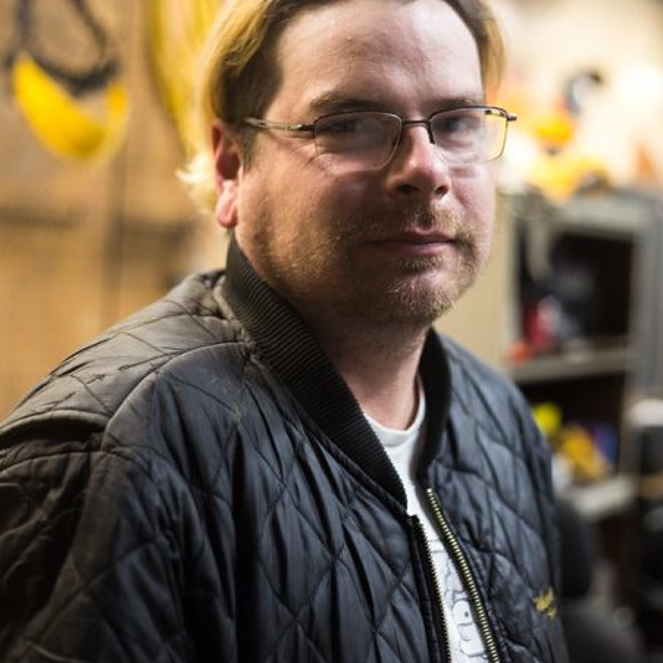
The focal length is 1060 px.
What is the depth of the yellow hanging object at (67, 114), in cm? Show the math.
Edge pixels: (11, 95), (125, 125)
Real span ≈ 27.8 cm
Span in the image = √((125 - 11)² + (125 - 95)²) = 118 px
Distance = focal length × real span / span in the image = 1060 × 27.8 / 118 = 249.7 cm
